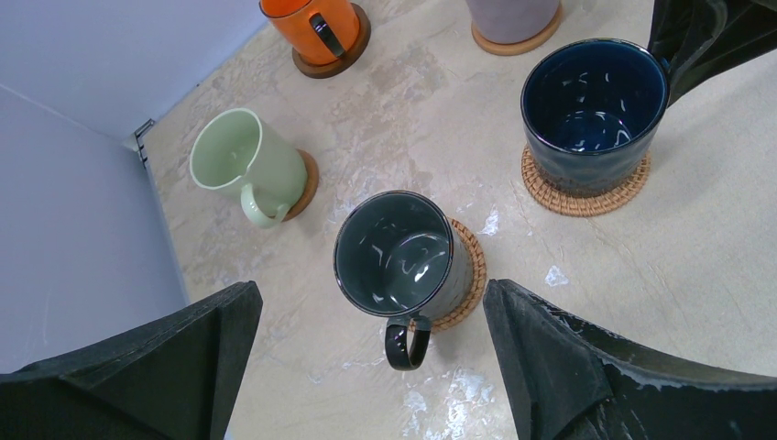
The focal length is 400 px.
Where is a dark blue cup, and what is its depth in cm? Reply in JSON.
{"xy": [595, 96], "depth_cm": 29.6}
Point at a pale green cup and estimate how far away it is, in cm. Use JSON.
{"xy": [233, 147], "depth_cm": 41.4}
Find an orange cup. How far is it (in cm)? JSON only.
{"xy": [316, 23], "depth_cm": 40.4}
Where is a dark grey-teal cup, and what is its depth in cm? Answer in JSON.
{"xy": [403, 265], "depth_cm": 35.4}
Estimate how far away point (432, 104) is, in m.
0.414
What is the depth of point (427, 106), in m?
0.415
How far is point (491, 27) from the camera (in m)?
0.376
